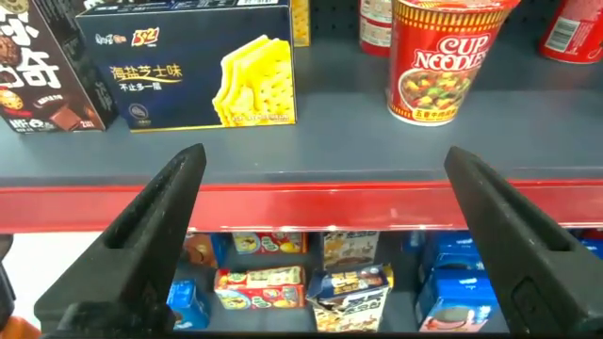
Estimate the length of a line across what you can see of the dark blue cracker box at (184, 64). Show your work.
Actual size ≈ 15.9 cm
Edge pixels: (99, 69), (292, 59)
Size in pixels = √((292 − 99)² + (69 − 59)²) = 193 px
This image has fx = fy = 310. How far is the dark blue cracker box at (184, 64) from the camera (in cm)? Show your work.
Distance = focal length × actual size ÷ size in pixels = 310 × 15.9 ÷ 193 = 25.5 cm
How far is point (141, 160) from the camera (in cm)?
26.3
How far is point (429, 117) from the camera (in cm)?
27.7
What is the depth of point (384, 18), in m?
0.36
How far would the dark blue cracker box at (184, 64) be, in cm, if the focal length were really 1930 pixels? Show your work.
Distance = focal length × actual size ÷ size in pixels = 1930 × 15.9 ÷ 193 = 159.0 cm
